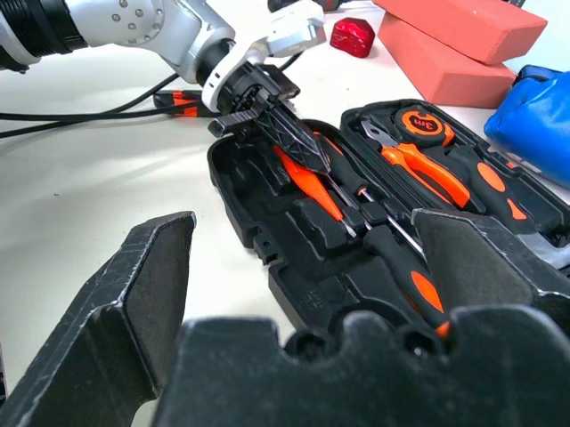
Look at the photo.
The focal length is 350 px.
What is the distance between the slim orange screwdriver at (307, 182) and point (425, 103), measured point to point? Roughly is fine.
Answer: ~200 millimetres.
So how far away from us is the slim orange screwdriver at (307, 182) in this picture? Roughly is fine.
Answer: ~292 millimetres.
is point (425, 103) further away than 240 millimetres from cam
Answer: Yes.
For the log: distance between point (386, 241) and point (439, 321)? Roughly is fine.
Answer: ~64 millimetres.
